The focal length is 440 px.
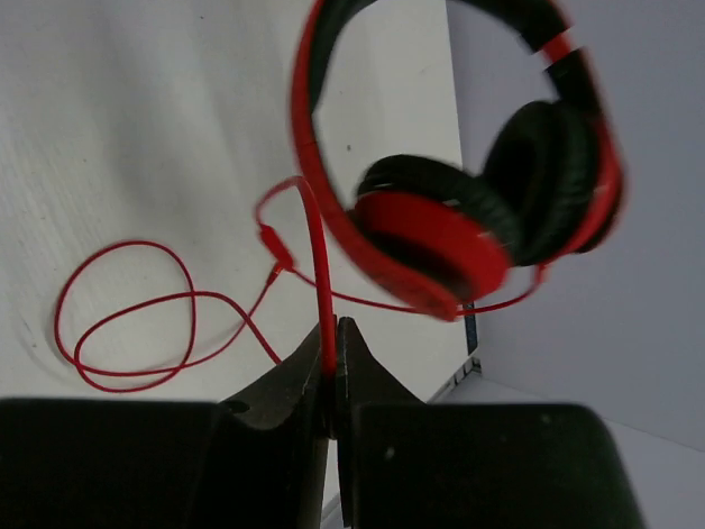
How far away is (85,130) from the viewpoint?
0.299 m

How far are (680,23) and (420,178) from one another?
16.09 inches

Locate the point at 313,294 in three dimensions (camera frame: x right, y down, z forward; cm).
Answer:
(-4.1, 3.2, 46.5)

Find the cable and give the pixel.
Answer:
[322, 276]

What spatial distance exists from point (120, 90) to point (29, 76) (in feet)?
0.172

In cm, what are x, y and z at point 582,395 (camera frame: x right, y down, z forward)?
(34.7, 19.8, 65.3)

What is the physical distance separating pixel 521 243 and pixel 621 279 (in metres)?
0.426

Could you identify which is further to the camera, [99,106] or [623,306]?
[623,306]

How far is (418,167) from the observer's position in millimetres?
195

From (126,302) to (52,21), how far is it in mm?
191

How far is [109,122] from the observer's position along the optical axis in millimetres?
309

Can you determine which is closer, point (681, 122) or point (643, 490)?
point (643, 490)

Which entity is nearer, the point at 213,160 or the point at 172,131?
the point at 172,131

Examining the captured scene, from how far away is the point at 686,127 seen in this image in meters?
0.444

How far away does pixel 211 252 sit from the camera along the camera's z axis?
376 millimetres

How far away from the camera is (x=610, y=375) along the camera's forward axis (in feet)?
1.995

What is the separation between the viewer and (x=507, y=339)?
0.706 m

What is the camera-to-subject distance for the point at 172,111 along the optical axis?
338 millimetres
